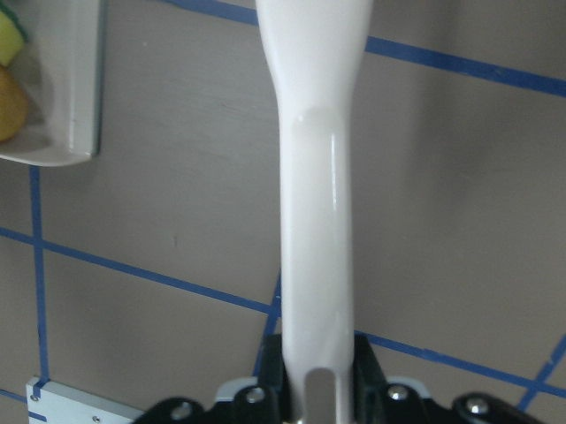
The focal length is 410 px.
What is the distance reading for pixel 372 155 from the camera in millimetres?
307

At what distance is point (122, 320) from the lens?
1.387 ft

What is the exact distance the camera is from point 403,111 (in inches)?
11.43

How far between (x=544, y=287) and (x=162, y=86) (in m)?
0.34

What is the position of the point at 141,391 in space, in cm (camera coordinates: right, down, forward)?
(-16.7, 20.8, 46.3)

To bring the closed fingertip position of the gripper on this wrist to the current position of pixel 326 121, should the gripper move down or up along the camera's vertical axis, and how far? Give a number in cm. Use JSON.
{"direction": "up", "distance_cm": 8.8}

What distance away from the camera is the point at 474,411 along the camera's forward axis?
103 millimetres

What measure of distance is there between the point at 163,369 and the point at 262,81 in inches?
12.79

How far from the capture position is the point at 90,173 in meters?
0.36

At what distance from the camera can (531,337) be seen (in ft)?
1.14

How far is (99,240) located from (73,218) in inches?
1.21

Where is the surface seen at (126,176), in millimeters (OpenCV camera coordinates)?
(-140, -28, 352)

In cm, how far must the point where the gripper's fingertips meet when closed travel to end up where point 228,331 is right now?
26.2

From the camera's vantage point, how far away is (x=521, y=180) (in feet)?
0.97

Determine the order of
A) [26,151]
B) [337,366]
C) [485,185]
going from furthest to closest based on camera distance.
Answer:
[26,151], [485,185], [337,366]

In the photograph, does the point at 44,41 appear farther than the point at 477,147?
Yes

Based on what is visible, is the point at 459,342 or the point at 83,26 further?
the point at 459,342

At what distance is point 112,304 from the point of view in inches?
16.39

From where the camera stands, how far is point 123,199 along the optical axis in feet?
1.19

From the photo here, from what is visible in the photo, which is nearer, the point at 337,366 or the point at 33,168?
the point at 337,366

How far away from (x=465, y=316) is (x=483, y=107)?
178mm

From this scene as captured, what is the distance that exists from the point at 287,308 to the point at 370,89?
0.20 meters

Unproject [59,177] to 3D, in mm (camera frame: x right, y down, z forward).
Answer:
(-205, -28, 365)

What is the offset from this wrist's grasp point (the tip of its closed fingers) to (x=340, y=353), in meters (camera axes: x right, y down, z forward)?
(0.006, -0.012, -0.025)

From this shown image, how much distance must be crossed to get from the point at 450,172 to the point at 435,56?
8.4 centimetres

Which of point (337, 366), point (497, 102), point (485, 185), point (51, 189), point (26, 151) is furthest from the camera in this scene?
point (51, 189)

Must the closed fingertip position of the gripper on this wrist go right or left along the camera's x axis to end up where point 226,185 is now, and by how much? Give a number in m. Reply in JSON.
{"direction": "left", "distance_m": 0.062}
